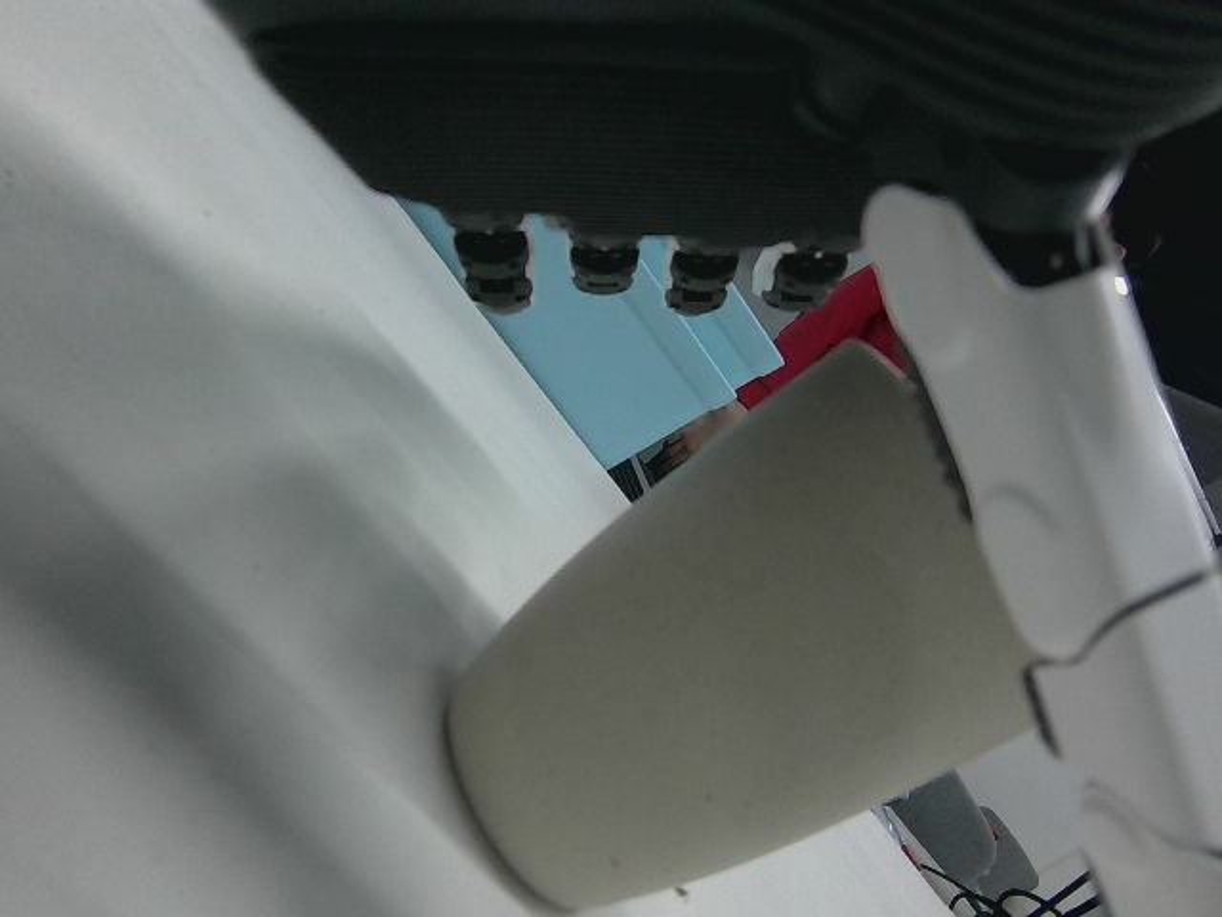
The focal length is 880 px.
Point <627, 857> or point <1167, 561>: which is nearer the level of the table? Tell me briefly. Point <627, 857> is lower.
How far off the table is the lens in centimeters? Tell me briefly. The camera is at 8.1 cm.
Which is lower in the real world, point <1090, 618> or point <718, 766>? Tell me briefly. Point <718, 766> is lower.
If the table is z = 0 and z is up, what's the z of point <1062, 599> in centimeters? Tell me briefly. It's 9.5 cm up.
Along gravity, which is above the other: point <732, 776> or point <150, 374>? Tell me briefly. It's point <732, 776>.
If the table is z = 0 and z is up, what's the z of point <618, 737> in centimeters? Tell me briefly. Its height is 3.4 cm.
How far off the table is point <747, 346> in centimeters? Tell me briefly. It's 10.8 cm up.
